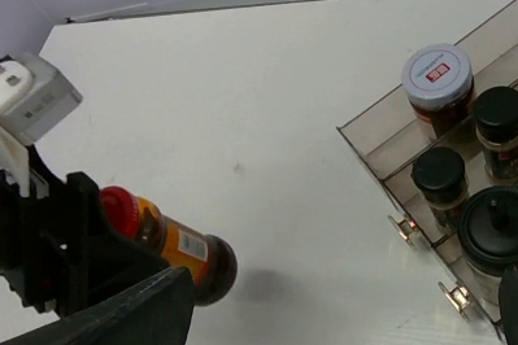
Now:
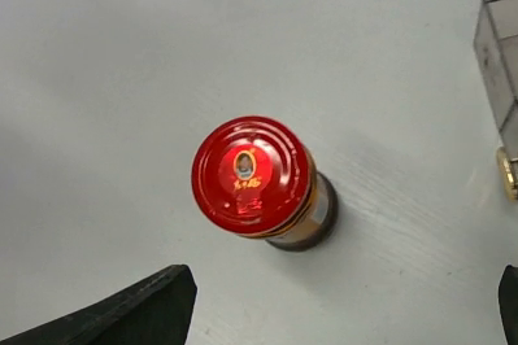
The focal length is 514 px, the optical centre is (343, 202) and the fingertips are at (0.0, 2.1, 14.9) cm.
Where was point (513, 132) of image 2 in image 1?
[389, 203]
